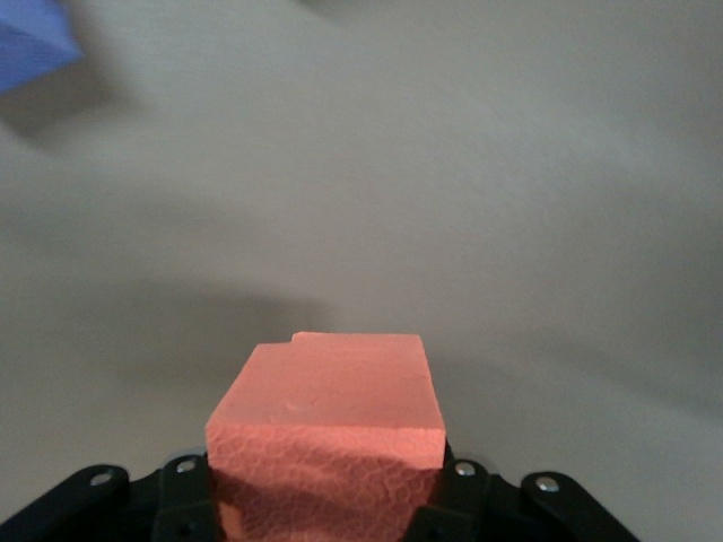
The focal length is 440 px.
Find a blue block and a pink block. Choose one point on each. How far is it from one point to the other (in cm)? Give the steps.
Blue block: pixel (38, 45), depth: about 20.1 cm
Pink block: pixel (324, 435), depth: about 11.0 cm
Difference across the image: about 20.3 cm
Depth difference = 20.1 - 11.0 = 9.1 cm
Total distance = sqrt(difference across the image^2 + depth difference^2) = sqrt(20.3^2 + 9.1^2) = 22.2 cm
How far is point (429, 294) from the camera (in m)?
0.259
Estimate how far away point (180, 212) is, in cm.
24.4
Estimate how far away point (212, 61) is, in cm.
22.9
